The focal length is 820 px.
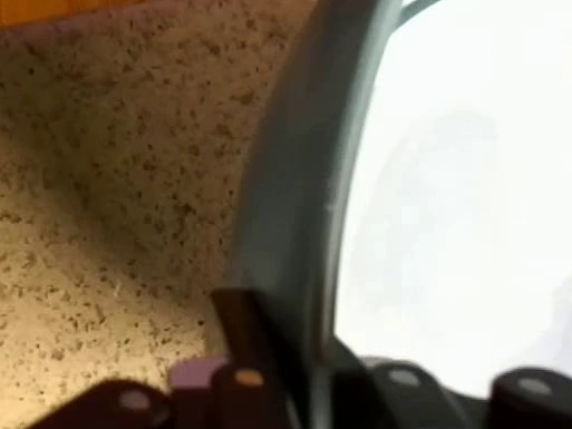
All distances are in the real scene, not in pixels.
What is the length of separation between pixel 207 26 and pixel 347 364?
259mm

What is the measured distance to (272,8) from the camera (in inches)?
14.98

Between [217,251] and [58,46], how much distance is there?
0.116 metres

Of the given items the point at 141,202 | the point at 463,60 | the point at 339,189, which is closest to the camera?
the point at 339,189

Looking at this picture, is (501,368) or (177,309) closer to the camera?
(501,368)

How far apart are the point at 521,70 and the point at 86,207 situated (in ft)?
0.619

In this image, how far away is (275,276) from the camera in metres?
0.152

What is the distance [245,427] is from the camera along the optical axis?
0.107 meters

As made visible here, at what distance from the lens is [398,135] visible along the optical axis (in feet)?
0.754

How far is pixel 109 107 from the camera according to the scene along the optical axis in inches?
14.00

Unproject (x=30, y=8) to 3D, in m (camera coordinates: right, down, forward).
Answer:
(-0.355, -0.291, 1.121)

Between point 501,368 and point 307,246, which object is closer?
point 307,246

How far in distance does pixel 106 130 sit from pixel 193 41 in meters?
0.056

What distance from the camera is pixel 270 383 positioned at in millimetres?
122

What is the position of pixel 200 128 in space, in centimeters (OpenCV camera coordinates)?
(-3.9, -3.9, 37.1)

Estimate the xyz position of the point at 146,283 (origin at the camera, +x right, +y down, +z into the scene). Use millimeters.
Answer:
(-63, 31, 365)

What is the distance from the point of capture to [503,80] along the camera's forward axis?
0.243 meters

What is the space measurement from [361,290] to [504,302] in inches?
1.86

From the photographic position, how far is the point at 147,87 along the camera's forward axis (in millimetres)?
361

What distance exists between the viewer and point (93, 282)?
0.356 m

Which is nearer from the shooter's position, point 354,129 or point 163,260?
point 354,129

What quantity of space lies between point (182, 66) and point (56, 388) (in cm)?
15.5

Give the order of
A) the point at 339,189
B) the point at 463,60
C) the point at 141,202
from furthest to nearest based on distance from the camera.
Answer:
1. the point at 141,202
2. the point at 463,60
3. the point at 339,189
